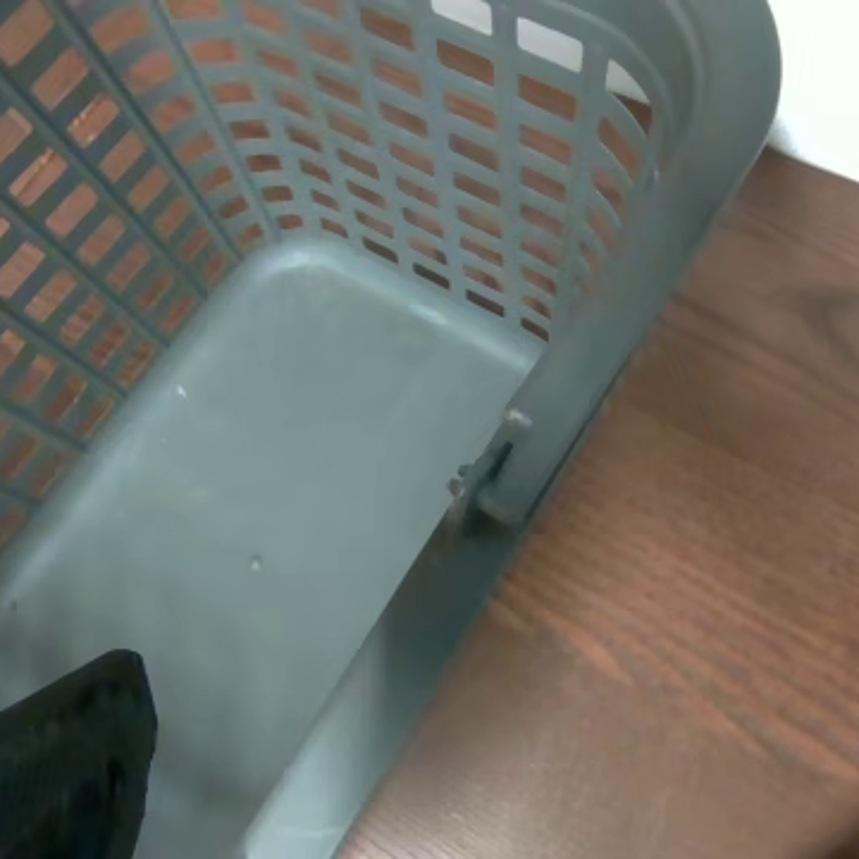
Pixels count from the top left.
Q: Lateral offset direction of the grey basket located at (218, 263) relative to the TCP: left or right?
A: Left
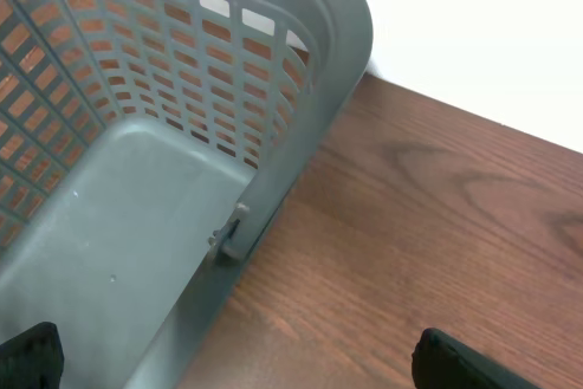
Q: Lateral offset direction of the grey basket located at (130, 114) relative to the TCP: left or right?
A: Left
